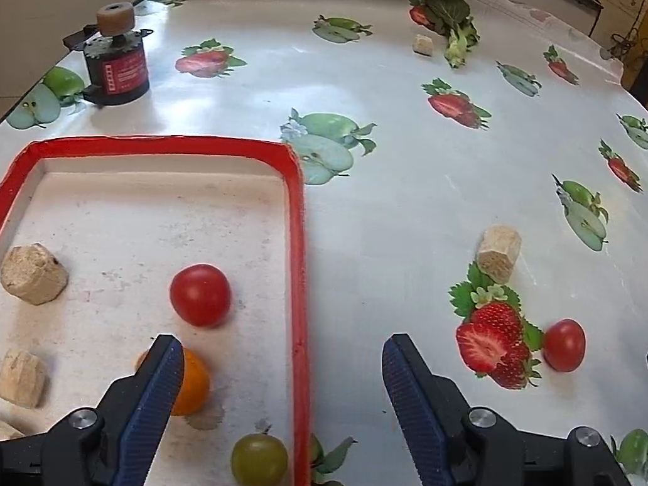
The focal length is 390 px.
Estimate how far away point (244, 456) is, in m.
0.148
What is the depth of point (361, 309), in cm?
22.1
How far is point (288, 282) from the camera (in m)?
0.225
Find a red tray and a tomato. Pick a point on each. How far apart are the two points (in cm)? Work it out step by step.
Red tray: at (299, 269), depth ≈ 20.1 cm
Tomato: at (199, 296), depth ≈ 18.8 cm
Difference across the image ≈ 5.1 cm
Depth difference = 20.1 − 18.8 = 1.3 cm
Total distance = √(difference across the image² + depth difference²) = √(5.1² + 1.3²) = 5.3 cm
